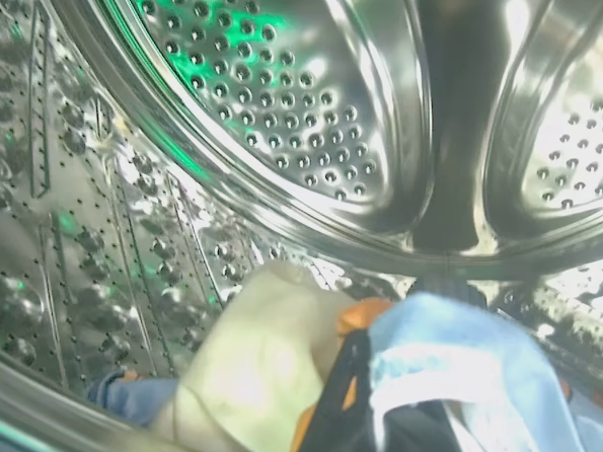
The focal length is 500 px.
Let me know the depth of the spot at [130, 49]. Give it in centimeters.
around 37.7 centimeters

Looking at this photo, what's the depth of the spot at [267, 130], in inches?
around 15.6 inches

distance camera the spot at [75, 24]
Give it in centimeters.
around 35.6 centimeters

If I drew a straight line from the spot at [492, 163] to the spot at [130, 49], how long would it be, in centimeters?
around 26.6 centimeters

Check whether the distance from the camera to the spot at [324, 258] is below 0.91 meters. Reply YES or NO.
YES

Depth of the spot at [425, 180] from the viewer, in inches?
around 14.7 inches

